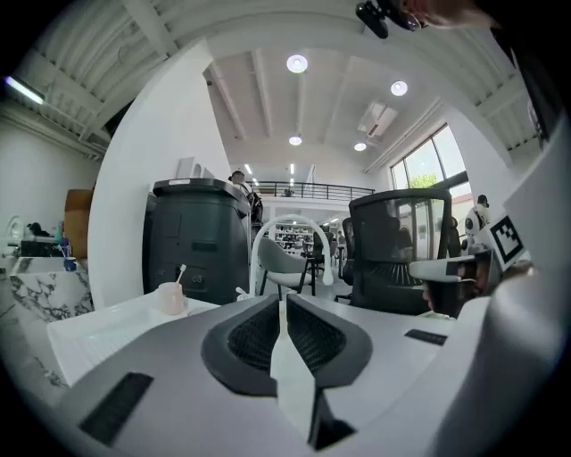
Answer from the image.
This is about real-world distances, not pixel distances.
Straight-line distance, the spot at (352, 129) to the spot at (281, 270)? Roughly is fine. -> 637 centimeters
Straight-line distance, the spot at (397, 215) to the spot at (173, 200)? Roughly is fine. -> 105 centimeters
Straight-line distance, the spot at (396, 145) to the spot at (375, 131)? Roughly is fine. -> 106 centimeters
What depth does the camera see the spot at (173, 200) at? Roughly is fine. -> Maybe 57 centimeters.
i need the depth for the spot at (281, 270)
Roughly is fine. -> Close to 98 centimeters.
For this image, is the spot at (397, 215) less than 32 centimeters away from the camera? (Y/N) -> N
